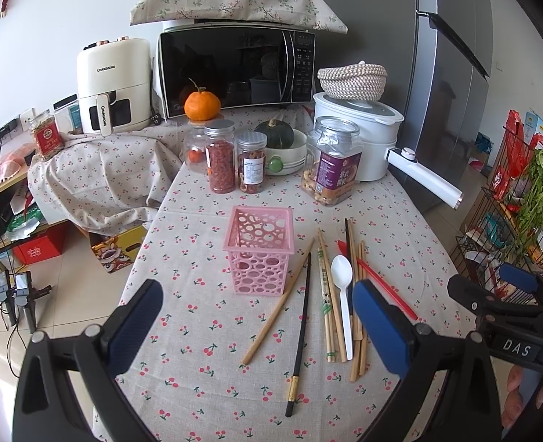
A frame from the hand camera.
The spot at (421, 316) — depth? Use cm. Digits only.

26.9

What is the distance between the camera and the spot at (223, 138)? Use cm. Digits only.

38.5

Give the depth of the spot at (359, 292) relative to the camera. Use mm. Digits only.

103

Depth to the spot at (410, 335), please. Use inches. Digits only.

2.5

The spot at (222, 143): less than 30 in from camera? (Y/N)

Y.

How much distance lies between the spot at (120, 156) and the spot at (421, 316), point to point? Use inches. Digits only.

29.5

